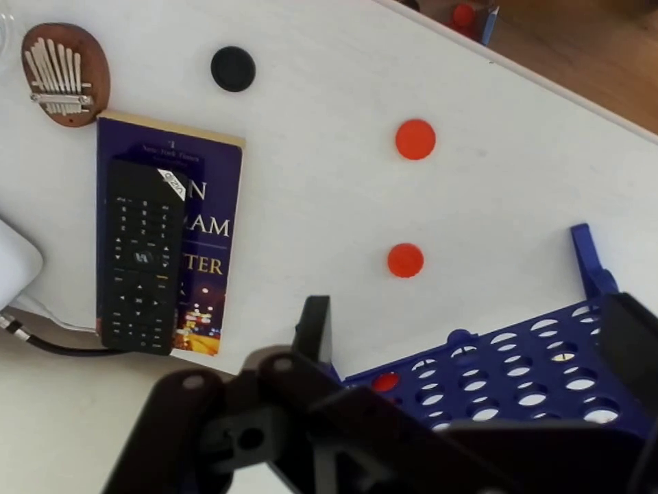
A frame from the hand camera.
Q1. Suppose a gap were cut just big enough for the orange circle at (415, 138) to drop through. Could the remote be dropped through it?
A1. no

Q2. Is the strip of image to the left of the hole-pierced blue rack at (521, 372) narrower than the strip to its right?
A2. no

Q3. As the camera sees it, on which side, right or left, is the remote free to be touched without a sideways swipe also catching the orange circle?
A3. left

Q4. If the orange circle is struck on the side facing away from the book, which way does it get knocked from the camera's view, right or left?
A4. left

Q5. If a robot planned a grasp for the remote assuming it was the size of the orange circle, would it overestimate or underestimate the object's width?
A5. underestimate

